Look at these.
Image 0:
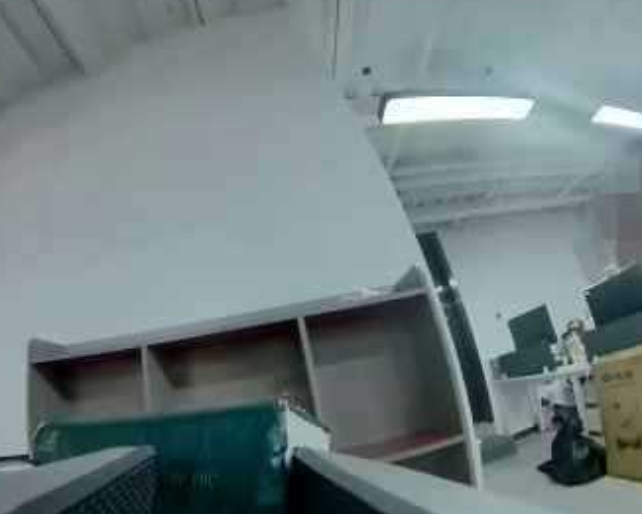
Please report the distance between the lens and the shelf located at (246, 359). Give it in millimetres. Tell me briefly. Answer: Approximately 615 mm.
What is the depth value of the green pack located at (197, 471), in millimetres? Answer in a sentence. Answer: The green pack located at (197, 471) sits about 79 mm away.
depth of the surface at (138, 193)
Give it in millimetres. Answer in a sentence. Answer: I'd say 792 mm.
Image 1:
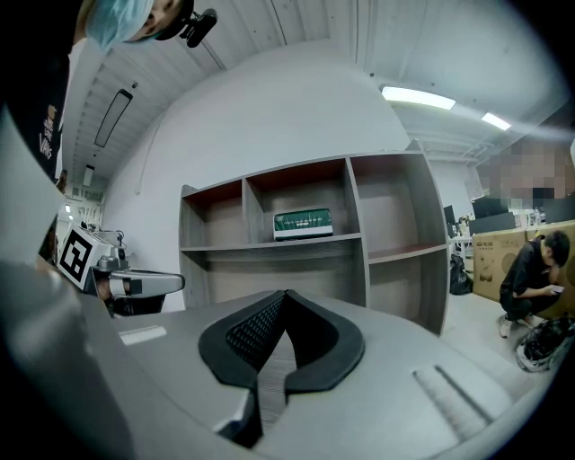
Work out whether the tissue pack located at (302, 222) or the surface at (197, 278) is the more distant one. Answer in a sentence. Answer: The farther one is the surface at (197, 278).
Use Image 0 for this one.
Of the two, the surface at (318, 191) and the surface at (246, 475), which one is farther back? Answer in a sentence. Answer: That would be the surface at (318, 191).
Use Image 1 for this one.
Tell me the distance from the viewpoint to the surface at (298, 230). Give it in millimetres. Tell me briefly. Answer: Maybe 364 mm.
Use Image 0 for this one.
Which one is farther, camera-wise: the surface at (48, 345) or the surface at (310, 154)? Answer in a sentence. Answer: That's the surface at (310, 154).
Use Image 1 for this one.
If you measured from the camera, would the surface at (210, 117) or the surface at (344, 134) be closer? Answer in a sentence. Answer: It's the surface at (344, 134).
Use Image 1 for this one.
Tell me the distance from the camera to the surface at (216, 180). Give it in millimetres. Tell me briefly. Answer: About 595 mm.
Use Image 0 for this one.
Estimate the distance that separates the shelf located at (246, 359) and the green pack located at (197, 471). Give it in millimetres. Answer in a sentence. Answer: My estimate is 570 mm.
